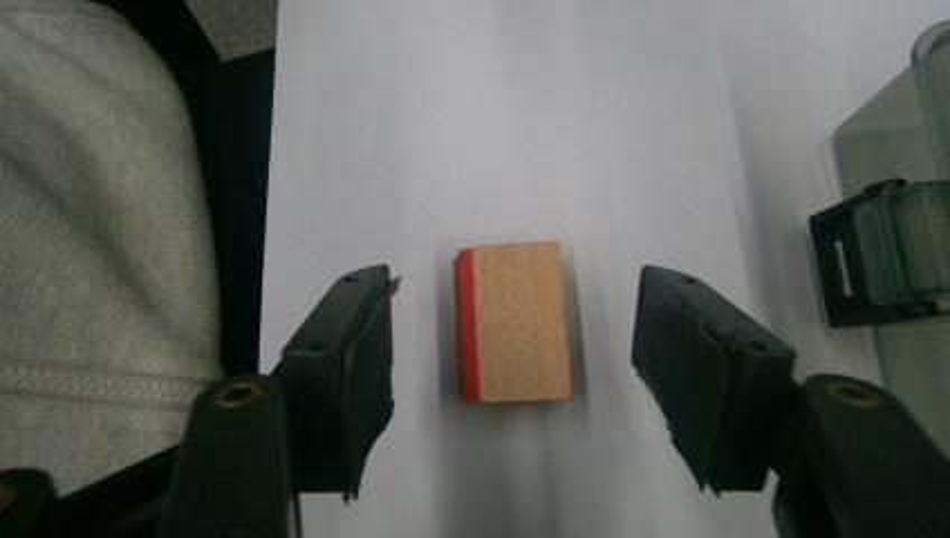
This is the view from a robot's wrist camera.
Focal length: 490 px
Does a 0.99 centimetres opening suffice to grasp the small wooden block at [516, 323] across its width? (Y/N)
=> N
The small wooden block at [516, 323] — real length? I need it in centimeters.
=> 3.4
